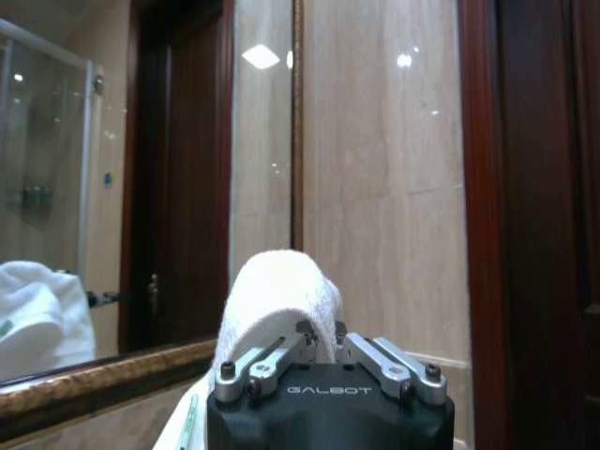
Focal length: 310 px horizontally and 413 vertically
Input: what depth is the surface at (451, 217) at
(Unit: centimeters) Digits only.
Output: 67.6
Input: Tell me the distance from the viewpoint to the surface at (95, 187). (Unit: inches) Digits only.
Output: 66.3
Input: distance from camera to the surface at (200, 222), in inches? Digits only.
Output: 52.8
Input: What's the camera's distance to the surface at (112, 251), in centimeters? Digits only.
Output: 151.9
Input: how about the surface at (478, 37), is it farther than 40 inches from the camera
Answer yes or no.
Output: No
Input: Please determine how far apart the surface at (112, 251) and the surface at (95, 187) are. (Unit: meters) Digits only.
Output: 0.368
